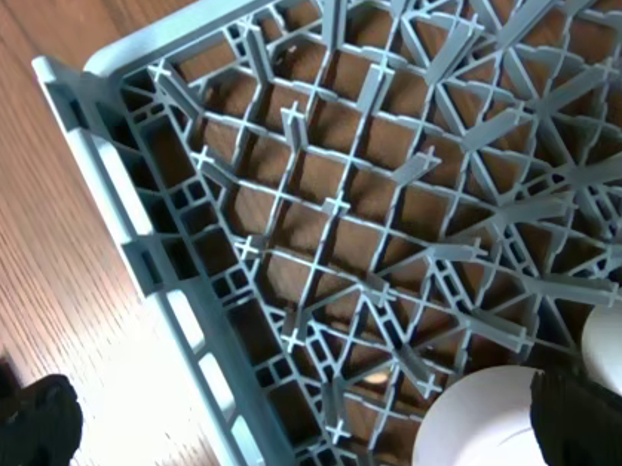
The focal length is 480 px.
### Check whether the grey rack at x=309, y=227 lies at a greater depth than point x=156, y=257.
yes

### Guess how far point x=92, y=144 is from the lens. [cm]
24.0 centimetres

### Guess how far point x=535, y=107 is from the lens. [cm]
32.0 centimetres

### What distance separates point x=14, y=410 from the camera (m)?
0.075 metres

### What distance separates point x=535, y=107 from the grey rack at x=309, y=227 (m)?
0.169 metres

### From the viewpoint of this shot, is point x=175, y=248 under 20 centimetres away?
no

